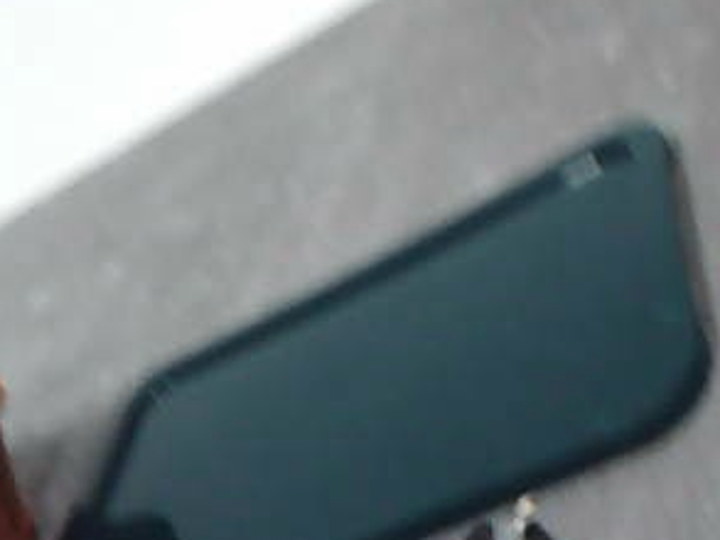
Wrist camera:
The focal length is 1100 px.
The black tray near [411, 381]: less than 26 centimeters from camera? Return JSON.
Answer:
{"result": false}
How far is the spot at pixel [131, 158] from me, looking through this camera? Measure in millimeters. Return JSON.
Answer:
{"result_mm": 811}
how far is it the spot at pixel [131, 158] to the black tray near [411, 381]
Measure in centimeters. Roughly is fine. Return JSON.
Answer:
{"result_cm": 49}
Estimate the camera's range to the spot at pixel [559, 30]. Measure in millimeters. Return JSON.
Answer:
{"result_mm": 516}
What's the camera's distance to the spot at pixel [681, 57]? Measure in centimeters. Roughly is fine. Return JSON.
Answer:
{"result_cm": 42}
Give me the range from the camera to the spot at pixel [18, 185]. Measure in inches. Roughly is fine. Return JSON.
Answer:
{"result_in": 35}
